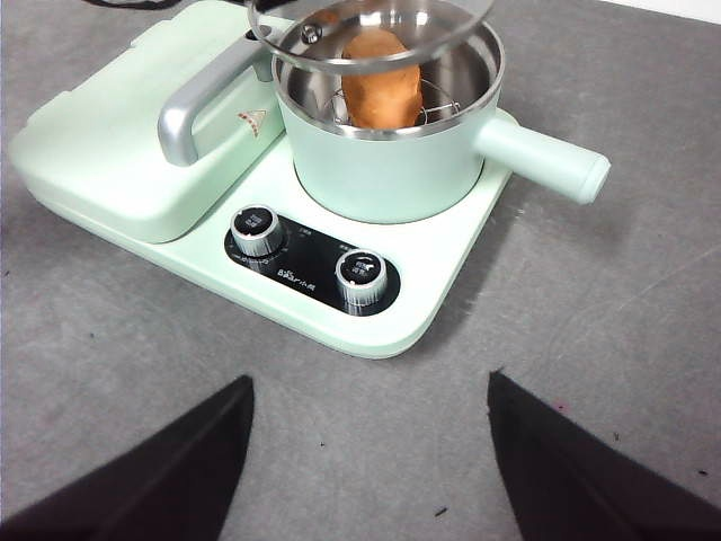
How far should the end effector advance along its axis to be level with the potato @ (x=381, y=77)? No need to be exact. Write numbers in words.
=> twenty-five centimetres
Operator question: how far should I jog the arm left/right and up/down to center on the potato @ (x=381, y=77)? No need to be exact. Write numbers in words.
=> right one centimetre / up seven centimetres
